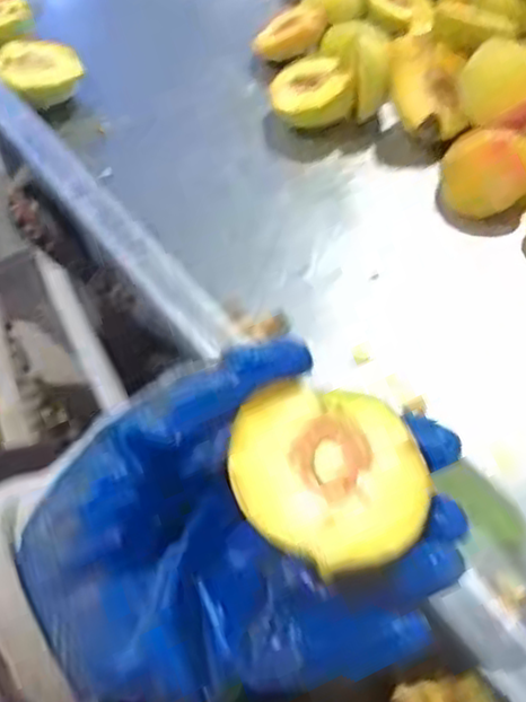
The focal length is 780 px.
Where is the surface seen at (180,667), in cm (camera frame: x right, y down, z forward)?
(-2.6, 9.8, 26.0)

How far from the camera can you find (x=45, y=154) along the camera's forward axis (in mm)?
479

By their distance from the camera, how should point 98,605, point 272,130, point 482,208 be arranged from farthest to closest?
point 272,130
point 482,208
point 98,605

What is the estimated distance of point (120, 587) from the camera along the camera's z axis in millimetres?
258

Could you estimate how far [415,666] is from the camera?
661mm

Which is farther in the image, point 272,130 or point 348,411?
point 272,130

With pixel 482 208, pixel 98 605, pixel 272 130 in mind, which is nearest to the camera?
pixel 98 605

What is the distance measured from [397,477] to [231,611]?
0.070 metres

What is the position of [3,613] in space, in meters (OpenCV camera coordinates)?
(-0.080, 0.080, 0.255)

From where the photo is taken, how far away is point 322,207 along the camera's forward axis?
1.644 ft

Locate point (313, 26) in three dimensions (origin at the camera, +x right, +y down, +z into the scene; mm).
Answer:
(39, -252, 578)

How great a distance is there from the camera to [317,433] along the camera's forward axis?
25.3 centimetres

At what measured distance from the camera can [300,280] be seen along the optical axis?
1.528 feet

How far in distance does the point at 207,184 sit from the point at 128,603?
1.083ft

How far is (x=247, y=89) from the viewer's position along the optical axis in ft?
1.875

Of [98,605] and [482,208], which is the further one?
[482,208]

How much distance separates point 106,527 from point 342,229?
0.929ft

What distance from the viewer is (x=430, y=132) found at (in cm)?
50.9

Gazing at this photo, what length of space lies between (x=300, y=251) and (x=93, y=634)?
0.280 m

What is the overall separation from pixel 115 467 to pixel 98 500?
11 millimetres

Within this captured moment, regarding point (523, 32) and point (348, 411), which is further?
point (523, 32)

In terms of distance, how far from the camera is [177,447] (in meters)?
0.260
